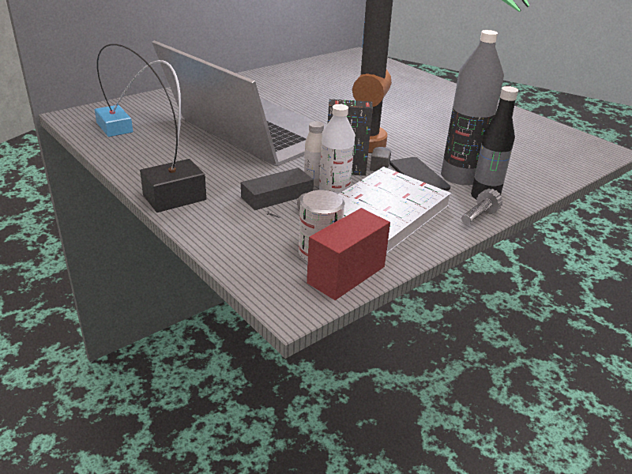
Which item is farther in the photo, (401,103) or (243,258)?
(401,103)

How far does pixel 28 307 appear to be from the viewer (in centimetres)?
218.8

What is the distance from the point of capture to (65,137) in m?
1.415

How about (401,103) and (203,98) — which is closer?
(203,98)

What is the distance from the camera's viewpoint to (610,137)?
3706 mm

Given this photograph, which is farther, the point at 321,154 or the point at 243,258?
the point at 321,154

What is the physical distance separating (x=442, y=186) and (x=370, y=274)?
1.163 ft

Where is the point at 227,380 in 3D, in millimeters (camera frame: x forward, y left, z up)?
(1945, 284, -458)

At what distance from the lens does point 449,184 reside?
1308 millimetres

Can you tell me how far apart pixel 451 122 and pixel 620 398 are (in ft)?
4.066

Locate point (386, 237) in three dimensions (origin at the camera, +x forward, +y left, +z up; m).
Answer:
(1.008, -0.117, -0.001)

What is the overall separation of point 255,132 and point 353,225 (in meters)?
0.427

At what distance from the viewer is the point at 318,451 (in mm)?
1739

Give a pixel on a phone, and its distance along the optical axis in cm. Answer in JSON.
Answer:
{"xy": [419, 171], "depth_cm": 133.2}

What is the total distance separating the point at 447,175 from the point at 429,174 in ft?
0.128

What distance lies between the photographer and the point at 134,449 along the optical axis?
1715mm

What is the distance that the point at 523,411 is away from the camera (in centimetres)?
189.3

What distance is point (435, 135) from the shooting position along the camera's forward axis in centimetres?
151.8
